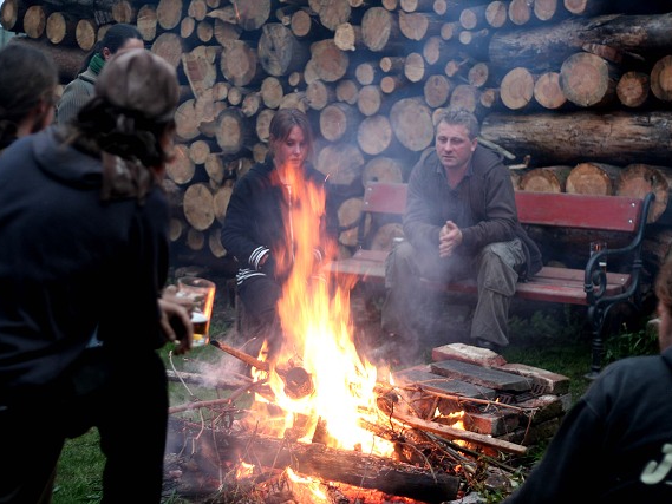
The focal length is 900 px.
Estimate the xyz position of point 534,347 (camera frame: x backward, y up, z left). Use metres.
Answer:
(-7.42, -0.79, -1.63)

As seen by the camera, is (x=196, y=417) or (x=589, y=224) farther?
(x=589, y=224)

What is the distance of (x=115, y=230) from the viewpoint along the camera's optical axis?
8.03 feet

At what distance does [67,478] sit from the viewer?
15.2ft

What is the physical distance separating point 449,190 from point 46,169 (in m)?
4.78

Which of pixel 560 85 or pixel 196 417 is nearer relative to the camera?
pixel 196 417

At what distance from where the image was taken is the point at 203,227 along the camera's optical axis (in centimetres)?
941

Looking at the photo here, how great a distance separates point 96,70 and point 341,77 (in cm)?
326

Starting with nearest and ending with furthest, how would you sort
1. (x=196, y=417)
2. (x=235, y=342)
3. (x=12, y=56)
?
(x=12, y=56), (x=196, y=417), (x=235, y=342)

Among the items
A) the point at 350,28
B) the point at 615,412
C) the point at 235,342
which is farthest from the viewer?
the point at 350,28

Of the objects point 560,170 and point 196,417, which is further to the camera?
point 560,170

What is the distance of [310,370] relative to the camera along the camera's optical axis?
16.4 ft

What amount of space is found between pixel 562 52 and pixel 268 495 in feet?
15.7

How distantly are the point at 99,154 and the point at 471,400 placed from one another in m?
2.96

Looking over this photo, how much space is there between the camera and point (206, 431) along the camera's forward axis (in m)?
4.53

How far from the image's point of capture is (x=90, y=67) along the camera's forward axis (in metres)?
5.61

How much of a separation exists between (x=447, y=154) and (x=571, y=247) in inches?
63.8

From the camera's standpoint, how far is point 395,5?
8.00m

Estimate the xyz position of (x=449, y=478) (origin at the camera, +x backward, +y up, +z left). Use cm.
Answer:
(-404, -102, -51)

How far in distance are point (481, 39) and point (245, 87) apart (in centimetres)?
253

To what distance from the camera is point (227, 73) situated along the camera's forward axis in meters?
9.05

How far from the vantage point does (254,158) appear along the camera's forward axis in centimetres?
912

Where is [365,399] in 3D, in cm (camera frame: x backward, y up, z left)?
(-481, -79, -16)
